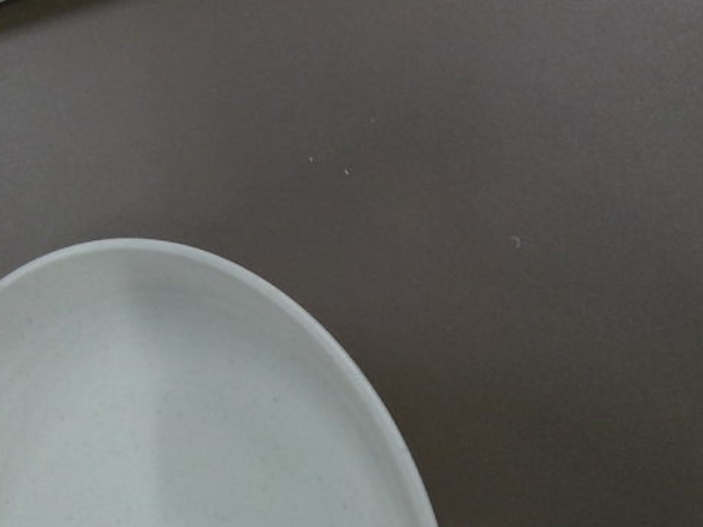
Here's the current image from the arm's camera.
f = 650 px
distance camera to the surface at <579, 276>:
19.6cm
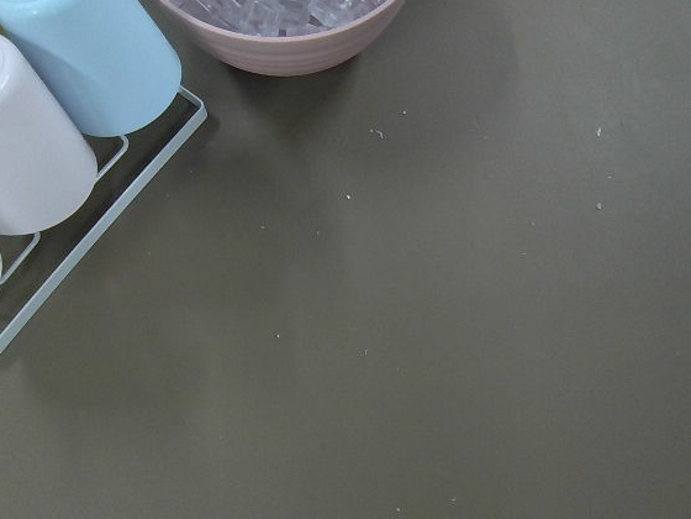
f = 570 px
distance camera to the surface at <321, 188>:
41.4cm
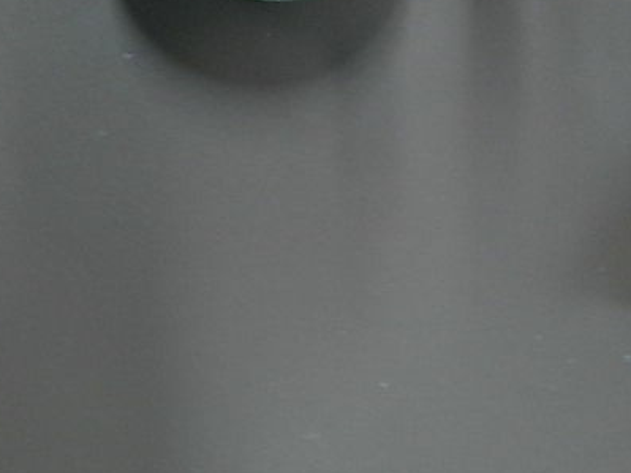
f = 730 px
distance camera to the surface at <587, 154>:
34.8cm
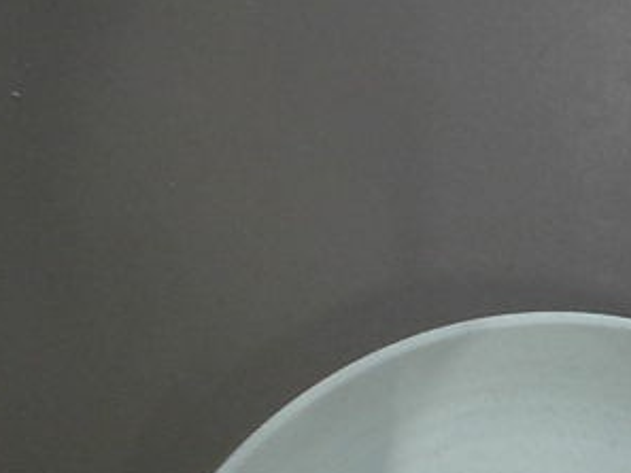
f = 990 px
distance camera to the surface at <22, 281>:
25.6cm
